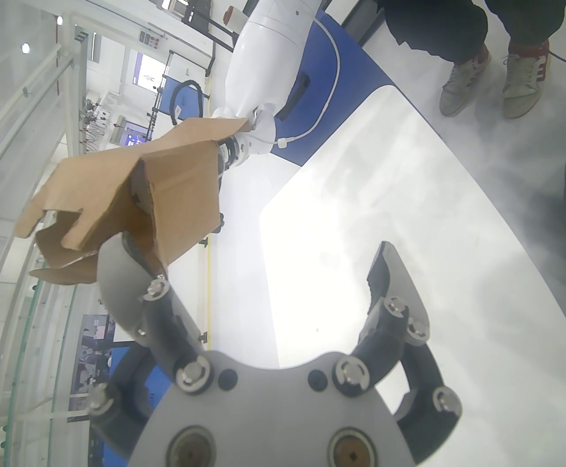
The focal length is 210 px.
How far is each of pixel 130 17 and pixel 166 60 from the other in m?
1.098

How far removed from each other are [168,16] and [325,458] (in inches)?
293.61

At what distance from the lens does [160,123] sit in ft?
13.498

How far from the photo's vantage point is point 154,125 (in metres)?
4.031

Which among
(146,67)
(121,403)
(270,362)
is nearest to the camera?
(121,403)

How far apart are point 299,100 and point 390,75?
104.6 cm

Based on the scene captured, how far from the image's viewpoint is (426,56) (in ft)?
3.419

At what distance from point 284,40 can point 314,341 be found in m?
0.601

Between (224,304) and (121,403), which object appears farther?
(224,304)

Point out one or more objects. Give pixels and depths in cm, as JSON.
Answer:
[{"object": "white table", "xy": [376, 186], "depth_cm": 46.0}]

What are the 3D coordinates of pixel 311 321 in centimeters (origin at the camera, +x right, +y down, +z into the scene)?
(9.5, 22.8, 54.6)

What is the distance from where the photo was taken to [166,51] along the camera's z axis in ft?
16.349

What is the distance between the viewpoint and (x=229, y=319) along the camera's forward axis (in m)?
2.444

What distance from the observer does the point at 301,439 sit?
0.154 feet

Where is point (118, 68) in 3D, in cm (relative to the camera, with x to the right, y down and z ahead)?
(-403.4, -422.9, 505.0)

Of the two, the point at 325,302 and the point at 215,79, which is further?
the point at 215,79

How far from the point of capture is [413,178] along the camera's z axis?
397 millimetres

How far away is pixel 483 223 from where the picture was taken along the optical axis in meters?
0.298
